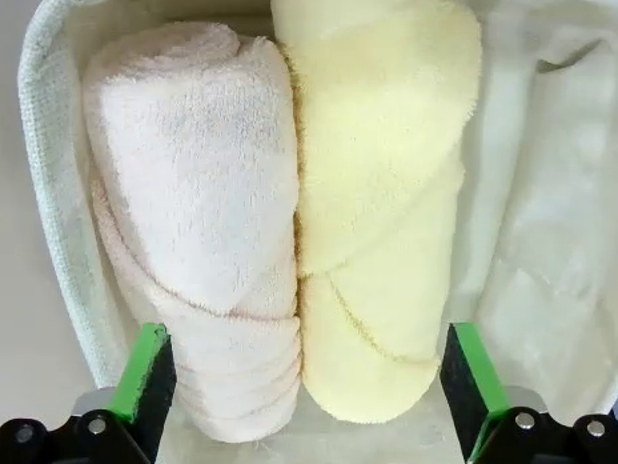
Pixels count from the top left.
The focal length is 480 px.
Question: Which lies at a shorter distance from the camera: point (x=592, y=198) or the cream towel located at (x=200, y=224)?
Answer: The cream towel located at (x=200, y=224).

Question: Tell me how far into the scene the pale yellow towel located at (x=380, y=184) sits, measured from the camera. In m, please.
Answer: Approximately 0.166 m.

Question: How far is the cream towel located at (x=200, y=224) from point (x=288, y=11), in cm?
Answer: Approximately 7.4 cm.

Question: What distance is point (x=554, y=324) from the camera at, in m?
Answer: Approximately 0.246 m.

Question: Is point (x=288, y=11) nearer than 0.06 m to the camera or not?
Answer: Nope.

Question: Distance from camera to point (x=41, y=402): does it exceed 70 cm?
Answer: Nope.

